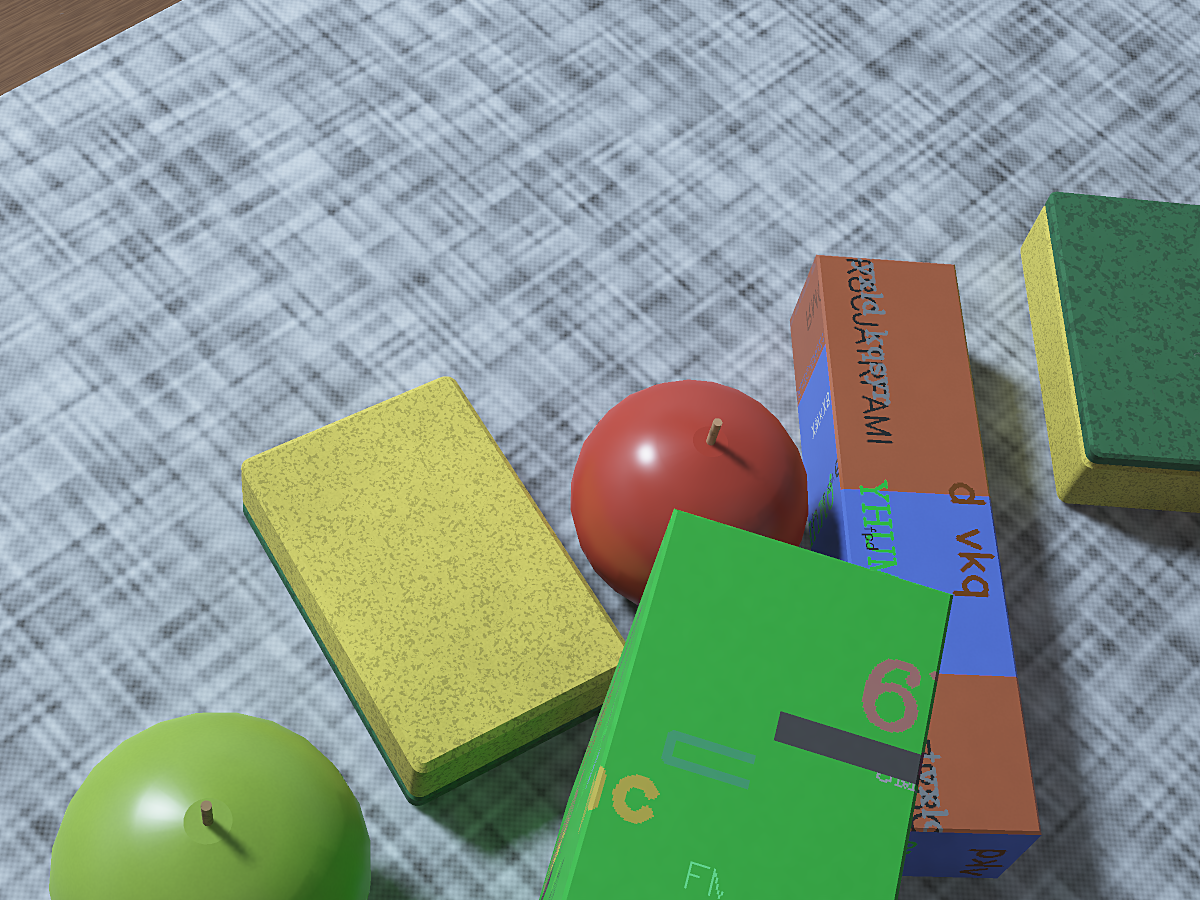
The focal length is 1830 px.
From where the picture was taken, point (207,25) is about 25 inches away.
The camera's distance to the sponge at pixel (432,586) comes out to 20 inches.
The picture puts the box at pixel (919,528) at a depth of 21 inches.
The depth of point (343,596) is 20 inches.
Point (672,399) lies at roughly 20 inches from the camera.
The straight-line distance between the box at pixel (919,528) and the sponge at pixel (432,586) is 6 inches.
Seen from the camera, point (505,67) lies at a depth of 26 inches.
